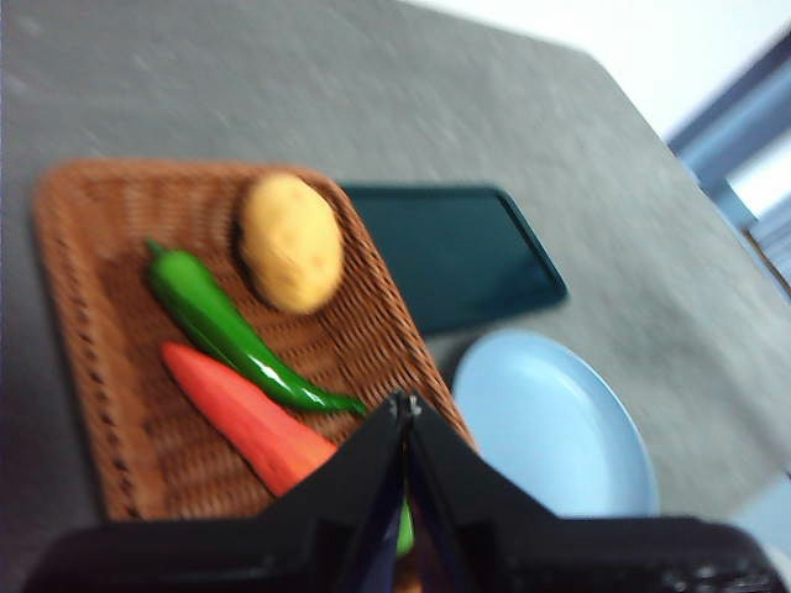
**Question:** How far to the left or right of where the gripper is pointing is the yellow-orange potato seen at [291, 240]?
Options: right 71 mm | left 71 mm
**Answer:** left 71 mm

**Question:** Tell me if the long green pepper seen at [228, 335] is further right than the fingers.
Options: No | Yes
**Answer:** No

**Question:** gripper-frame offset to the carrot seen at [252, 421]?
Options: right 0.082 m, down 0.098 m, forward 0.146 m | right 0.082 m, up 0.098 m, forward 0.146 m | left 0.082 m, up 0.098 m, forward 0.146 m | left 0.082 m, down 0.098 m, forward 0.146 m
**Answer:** left 0.082 m, down 0.098 m, forward 0.146 m

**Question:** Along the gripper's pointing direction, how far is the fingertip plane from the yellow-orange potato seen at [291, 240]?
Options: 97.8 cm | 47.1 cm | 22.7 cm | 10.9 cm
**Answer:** 22.7 cm

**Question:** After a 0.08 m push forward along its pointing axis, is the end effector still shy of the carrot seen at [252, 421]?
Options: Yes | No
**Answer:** Yes

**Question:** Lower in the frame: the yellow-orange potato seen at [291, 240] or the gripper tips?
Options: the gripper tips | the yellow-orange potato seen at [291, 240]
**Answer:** the gripper tips

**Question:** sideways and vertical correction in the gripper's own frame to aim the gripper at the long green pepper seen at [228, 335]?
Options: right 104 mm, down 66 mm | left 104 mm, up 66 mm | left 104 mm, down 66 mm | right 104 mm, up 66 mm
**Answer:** left 104 mm, down 66 mm

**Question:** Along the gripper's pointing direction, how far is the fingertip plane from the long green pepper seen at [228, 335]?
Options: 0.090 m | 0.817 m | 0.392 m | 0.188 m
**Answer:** 0.188 m

